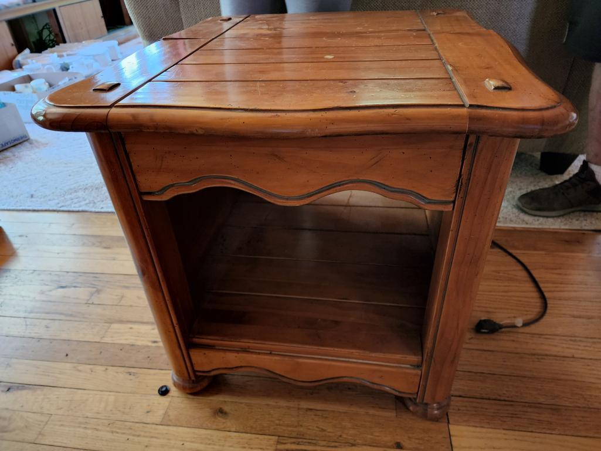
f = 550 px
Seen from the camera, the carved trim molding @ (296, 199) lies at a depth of 26.6 inches.
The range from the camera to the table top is 27.0 inches.
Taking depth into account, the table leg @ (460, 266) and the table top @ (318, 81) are 11.6 inches apart.
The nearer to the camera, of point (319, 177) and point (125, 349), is point (319, 177).
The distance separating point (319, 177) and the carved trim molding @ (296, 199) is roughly 1.7 inches.
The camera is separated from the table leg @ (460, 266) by 27.6 inches.
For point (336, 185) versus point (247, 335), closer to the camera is point (336, 185).
